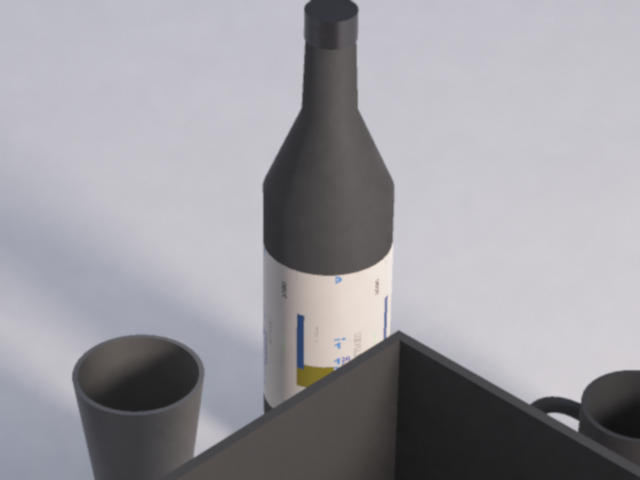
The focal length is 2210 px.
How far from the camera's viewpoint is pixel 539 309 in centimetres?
149.0

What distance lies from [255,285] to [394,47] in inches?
13.84

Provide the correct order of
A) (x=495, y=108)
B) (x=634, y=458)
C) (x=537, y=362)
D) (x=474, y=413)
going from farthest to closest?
(x=495, y=108)
(x=537, y=362)
(x=634, y=458)
(x=474, y=413)

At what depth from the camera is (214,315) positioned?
1480 millimetres

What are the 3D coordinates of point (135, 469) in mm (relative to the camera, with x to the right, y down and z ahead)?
(-106, 132, 1272)

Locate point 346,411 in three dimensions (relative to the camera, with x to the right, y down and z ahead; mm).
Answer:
(13, 84, 1082)

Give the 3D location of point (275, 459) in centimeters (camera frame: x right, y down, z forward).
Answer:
(-2.1, 10.5, 105.3)

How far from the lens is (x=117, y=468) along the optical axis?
1.27 metres

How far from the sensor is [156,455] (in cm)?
126.7

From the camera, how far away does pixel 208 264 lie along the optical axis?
1530 mm

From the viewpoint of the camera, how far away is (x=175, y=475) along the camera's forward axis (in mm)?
1003

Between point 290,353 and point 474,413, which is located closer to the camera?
point 474,413

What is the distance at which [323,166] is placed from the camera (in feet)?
4.04

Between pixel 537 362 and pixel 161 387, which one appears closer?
pixel 161 387

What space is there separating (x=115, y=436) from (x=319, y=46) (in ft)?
0.83

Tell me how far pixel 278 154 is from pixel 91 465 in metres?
0.22

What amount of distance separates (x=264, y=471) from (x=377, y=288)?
9.85 inches

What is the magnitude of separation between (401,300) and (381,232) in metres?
0.24

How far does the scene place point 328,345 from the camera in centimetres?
128.6

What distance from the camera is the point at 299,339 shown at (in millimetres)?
1288

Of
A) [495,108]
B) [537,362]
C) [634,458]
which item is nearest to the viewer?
[634,458]

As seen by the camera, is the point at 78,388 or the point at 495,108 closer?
the point at 78,388

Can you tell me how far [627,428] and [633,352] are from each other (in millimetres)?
140
